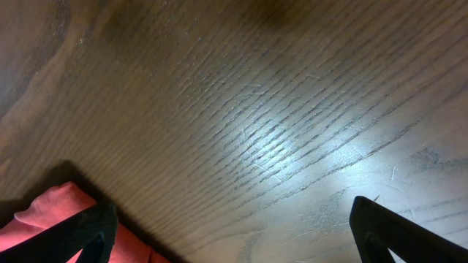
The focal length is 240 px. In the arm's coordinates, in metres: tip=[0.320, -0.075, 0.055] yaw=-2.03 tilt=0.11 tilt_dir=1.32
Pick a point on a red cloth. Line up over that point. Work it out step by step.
Red cloth: at (63, 200)
Spot straight below the gripper: (243, 139)
Error right in the image ≈ -0.143 m
Error up in the image ≈ -0.062 m
Image right, in the arm's axes = (cos(yaw), sin(yaw)) = (cos(-2.03), sin(-2.03)) = (-0.443, -0.896)
Image up, in the arm's axes = (-sin(yaw), cos(yaw)) = (0.896, -0.443)
Move = error right · image right + error up · image up = -0.143 · (-0.443, -0.896) + (-0.062) · (0.896, -0.443) = (0.008, 0.156) m
New position = tip + move = (0.320, -0.075) + (0.008, 0.156) = (0.328, 0.081) m
Length of the move = √(0.008² + 0.156²) = 0.156 m
Lined up to begin with (within 0.02 m)? 0.156 ≥ 0.02, so no
